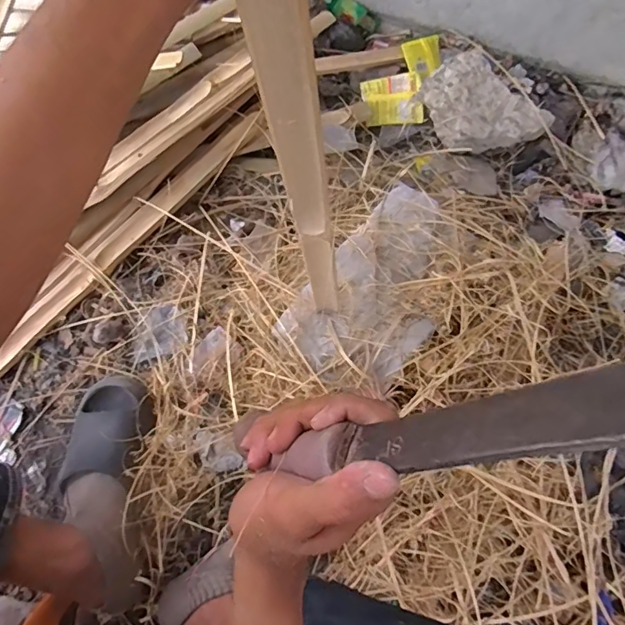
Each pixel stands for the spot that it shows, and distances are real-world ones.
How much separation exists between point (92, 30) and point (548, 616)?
2.624 feet

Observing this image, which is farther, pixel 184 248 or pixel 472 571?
pixel 184 248

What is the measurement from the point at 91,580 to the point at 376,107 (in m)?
0.93

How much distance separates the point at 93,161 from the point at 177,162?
2.052 ft

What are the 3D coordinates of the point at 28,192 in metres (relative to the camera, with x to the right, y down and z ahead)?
(-0.140, -0.059, 0.227)

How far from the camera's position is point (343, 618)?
0.49 metres

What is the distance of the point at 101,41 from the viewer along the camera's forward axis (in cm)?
21.2

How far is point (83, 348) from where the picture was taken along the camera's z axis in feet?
2.42

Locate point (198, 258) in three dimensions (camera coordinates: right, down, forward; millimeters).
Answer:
(-198, -94, 813)

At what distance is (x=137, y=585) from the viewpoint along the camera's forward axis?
0.59 metres

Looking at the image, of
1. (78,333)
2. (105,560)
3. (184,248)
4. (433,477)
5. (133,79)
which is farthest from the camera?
(184,248)

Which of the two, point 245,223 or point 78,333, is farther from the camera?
point 245,223

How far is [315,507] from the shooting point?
8.96 inches

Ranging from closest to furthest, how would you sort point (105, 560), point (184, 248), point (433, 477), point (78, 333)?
point (105, 560)
point (433, 477)
point (78, 333)
point (184, 248)

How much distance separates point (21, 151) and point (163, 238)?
625 mm

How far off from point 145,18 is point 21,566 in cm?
56.0

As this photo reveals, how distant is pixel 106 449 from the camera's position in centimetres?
64.6

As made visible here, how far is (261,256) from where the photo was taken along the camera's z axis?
32.46 inches

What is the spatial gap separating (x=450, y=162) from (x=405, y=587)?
0.74 metres

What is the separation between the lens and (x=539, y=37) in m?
0.95

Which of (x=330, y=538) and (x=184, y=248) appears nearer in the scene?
(x=330, y=538)

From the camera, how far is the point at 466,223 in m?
0.79

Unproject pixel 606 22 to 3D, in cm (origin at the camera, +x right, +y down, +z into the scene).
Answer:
(54.3, -53.7, 90.6)
